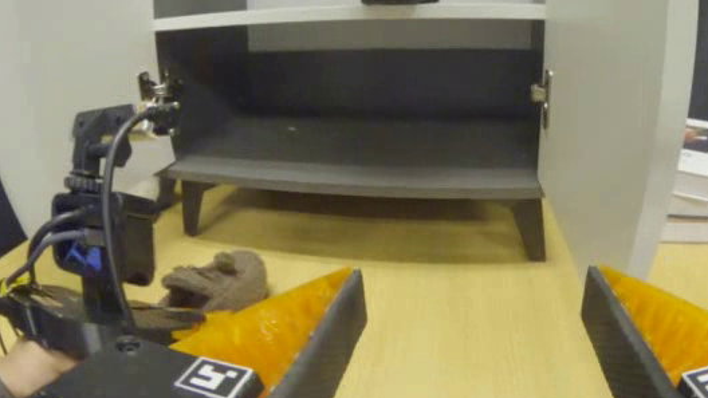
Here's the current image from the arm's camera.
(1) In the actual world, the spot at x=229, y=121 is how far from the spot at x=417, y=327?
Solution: 45.3cm
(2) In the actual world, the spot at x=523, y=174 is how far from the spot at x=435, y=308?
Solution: 18.1cm
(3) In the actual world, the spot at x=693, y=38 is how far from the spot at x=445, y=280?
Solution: 37.6cm
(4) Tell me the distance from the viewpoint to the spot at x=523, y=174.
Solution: 41.7cm
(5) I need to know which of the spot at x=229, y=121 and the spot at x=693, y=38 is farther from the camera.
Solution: The spot at x=229, y=121
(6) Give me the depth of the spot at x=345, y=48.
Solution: 62.9cm
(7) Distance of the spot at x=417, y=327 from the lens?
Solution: 39.4cm
